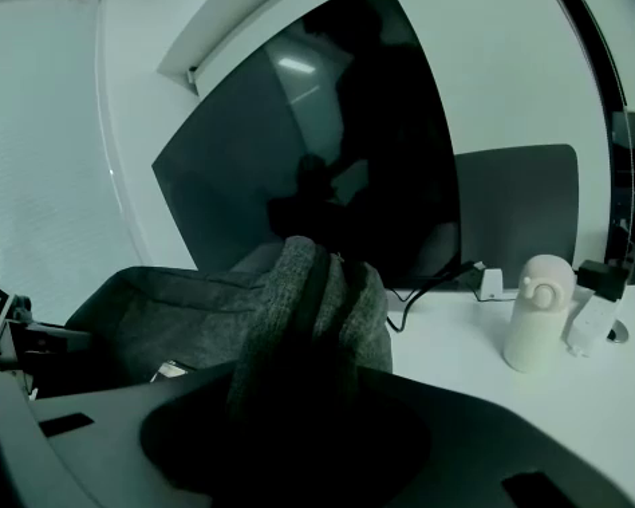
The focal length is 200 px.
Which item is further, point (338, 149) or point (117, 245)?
point (117, 245)

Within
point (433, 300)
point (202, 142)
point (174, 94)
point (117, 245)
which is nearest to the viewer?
point (202, 142)

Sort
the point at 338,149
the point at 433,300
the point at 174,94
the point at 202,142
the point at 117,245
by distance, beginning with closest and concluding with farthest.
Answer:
the point at 338,149 < the point at 202,142 < the point at 433,300 < the point at 117,245 < the point at 174,94

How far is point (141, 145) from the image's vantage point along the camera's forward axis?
21.24 inches

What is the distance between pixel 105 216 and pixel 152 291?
54.4 cm

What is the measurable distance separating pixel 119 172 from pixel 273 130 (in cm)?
67.8

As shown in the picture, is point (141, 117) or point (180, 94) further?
point (180, 94)

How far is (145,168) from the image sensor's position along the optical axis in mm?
559

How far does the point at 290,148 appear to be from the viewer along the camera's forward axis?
0.822 feet

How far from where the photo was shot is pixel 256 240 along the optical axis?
14.22 inches

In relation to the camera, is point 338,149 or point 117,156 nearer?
point 338,149

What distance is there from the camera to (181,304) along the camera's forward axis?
24.1 cm

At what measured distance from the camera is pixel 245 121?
257 millimetres

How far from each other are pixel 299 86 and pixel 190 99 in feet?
2.92

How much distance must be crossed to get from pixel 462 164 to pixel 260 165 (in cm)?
31.3

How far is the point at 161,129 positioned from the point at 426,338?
1.08 meters

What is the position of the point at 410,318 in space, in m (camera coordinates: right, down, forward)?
(0.192, 0.128, 0.389)

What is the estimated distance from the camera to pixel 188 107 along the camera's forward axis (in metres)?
0.69

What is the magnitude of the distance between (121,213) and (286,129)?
684 millimetres

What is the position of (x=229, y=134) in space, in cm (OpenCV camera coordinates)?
(-13.4, -19.2, 27.8)

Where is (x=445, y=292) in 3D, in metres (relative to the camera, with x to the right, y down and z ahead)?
(0.275, 0.080, 0.400)

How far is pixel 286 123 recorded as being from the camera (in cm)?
23.6

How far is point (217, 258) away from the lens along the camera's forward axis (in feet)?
1.49
